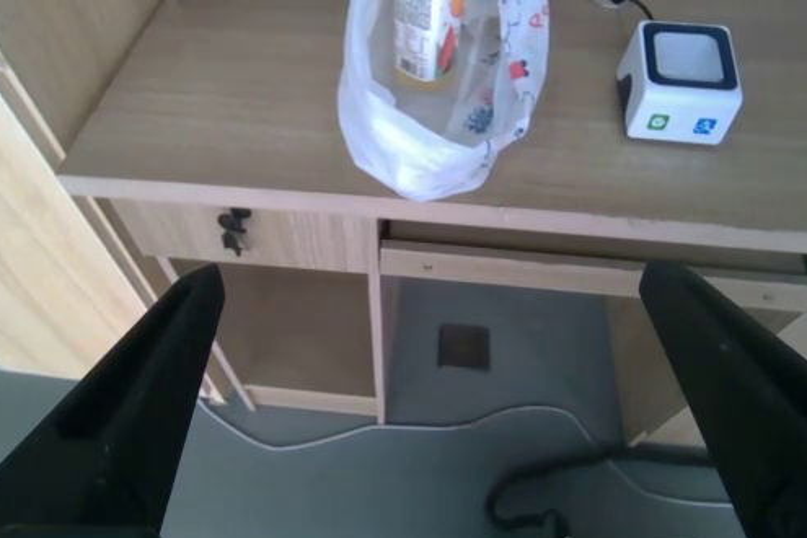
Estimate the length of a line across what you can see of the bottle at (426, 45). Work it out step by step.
Actual span ~ 6.9 cm
Opposite edges: (395, 45), (458, 45)
Apparent span = 458 - 395 = 63 px
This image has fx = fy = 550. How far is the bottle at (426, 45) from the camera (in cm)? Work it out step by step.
Distance from the camera = focal length * actual span / apparent span = 550 * 6.9 / 63 = 60.2 cm
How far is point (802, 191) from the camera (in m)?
0.529
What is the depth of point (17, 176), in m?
0.606
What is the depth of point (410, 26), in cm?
56.0
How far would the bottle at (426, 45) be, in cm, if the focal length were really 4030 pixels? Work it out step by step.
Distance from the camera = focal length * actual span / apparent span = 4030 * 6.9 / 63 = 441.4 cm
